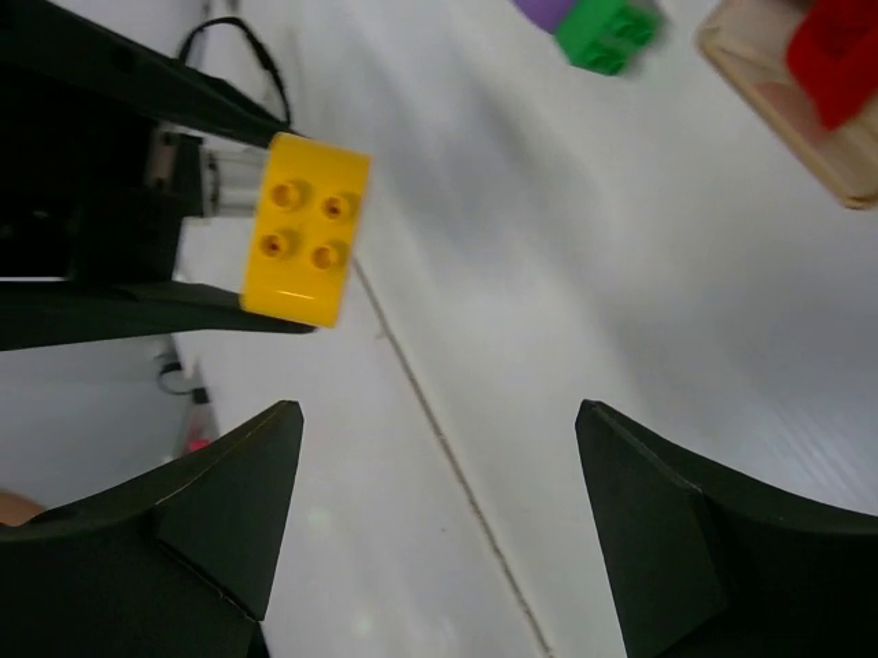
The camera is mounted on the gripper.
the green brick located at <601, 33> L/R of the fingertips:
Right.
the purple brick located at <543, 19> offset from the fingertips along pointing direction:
18.2 centimetres.
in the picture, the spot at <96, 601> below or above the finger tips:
Below.
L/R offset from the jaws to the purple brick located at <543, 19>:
4.7 centimetres right.
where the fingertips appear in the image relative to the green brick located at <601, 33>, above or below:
Below.
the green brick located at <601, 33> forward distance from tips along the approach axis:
16.5 centimetres.
